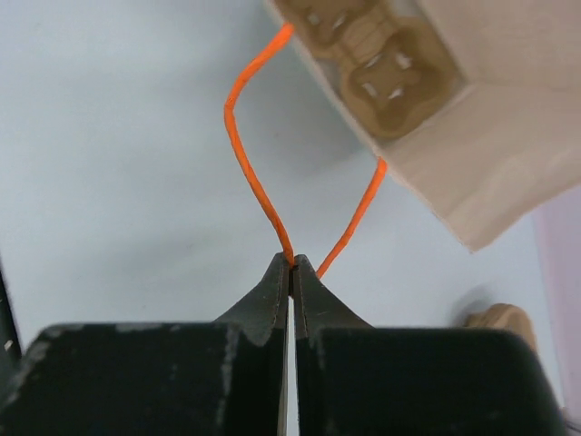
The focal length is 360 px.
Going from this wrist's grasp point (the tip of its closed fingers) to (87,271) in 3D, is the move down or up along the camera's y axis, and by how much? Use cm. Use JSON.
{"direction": "down", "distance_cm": 2.4}

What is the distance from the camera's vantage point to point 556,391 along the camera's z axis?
23.86 inches

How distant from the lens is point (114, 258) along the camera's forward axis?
0.293 m

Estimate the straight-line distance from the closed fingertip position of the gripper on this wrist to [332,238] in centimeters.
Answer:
25.1

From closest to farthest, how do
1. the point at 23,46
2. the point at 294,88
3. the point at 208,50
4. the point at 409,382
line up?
1. the point at 409,382
2. the point at 23,46
3. the point at 208,50
4. the point at 294,88

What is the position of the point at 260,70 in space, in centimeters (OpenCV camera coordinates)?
(-3.5, -15.5, 36.6)

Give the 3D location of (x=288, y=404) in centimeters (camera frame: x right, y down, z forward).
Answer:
(-0.2, 5.6, 10.8)

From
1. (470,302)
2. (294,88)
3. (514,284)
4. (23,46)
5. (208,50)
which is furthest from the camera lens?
(514,284)

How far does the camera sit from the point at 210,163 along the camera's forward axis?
0.335 metres

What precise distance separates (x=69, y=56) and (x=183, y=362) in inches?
13.34

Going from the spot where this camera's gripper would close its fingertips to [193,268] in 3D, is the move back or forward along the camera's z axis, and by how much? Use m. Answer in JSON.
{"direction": "forward", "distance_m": 0.173}

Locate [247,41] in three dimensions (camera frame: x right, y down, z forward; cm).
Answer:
(-4.8, -18.3, 36.1)

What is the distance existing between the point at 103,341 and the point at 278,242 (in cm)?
33.1

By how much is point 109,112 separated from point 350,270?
0.287 metres

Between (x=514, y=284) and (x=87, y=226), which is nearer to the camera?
(x=87, y=226)

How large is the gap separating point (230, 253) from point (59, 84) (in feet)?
0.649

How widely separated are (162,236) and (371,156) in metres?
0.258

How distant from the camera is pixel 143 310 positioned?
301mm

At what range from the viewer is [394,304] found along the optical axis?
435 mm

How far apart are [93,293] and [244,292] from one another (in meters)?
0.130

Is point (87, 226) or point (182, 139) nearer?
point (87, 226)

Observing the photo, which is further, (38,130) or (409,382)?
(38,130)

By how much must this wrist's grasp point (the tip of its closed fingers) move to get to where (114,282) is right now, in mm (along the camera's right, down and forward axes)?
(-147, 34, 142)

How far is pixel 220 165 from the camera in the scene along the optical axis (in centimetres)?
34.0

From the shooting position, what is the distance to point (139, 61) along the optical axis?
31.0 centimetres

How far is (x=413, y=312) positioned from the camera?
1.474 ft

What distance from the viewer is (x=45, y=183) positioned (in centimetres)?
27.3
